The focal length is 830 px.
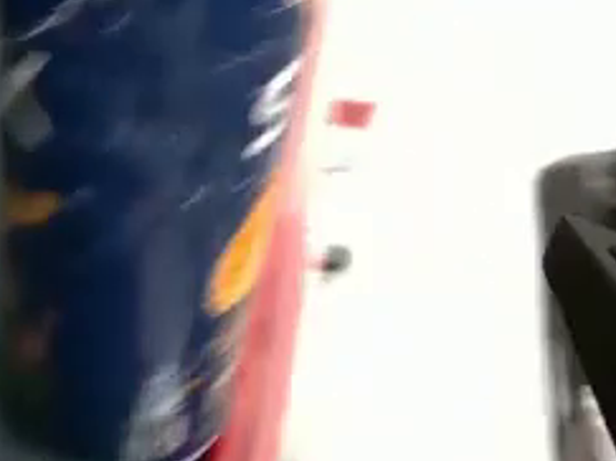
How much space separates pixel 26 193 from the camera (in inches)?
6.38

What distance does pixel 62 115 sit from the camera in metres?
0.145

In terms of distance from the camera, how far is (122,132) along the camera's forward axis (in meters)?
0.146

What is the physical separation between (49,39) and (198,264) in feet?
0.198

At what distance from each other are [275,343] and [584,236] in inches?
6.81

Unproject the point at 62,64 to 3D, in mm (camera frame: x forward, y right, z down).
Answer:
(137, -41, -28)

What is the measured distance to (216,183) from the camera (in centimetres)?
16.2

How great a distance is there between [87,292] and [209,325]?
33mm

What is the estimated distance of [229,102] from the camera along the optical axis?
0.487 feet

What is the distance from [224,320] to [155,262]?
0.109 ft

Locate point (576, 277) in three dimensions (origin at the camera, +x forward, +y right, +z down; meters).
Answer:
(0.129, 0.039, 0.007)

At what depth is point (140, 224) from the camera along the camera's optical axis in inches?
6.38

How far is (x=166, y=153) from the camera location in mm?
151

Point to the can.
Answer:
[148,138]

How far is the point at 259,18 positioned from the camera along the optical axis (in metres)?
0.140
